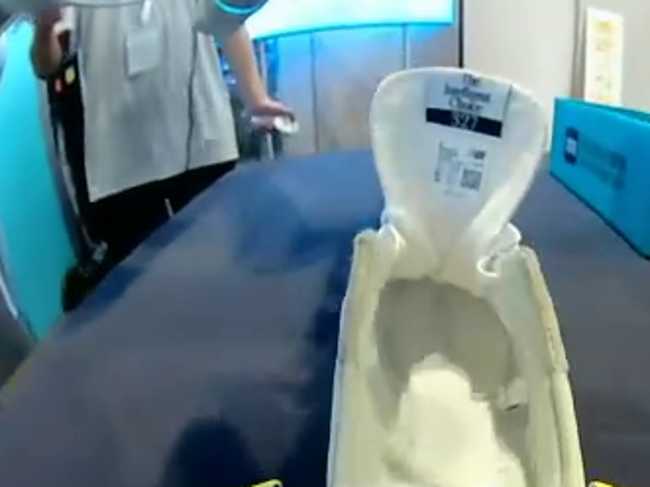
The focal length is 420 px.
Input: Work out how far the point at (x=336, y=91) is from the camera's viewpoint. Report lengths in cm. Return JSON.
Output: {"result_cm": 197.5}
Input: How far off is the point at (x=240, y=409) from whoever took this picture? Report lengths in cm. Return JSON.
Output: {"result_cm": 23.9}
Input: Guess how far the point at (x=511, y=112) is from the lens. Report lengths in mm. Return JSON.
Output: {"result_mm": 156}
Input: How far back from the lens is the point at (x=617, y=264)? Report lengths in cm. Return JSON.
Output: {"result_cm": 33.4}
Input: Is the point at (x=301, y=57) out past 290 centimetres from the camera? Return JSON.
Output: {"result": false}
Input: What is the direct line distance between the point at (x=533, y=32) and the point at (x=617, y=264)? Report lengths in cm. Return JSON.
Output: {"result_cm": 189.3}
